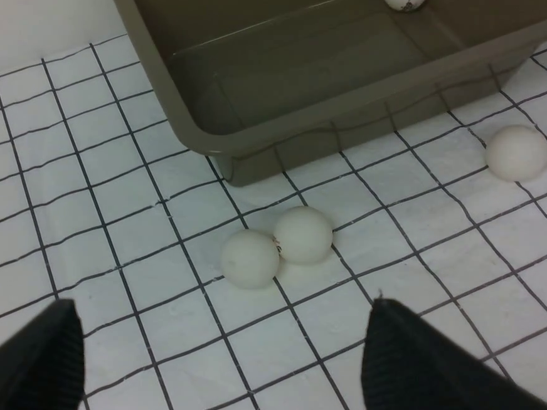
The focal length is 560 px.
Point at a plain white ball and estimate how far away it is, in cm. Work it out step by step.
Position in the image: (516, 157)
Edges: (517, 125), (517, 180)
Size in the image = 180 − 125 = 55 px
Real size ≈ 3.9 cm
Depth = focal length × real size ÷ size in the image = 560 × 3.9 ÷ 55 = 39.7 cm
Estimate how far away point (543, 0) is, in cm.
41.5
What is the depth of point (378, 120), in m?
0.414
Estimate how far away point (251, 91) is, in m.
0.490
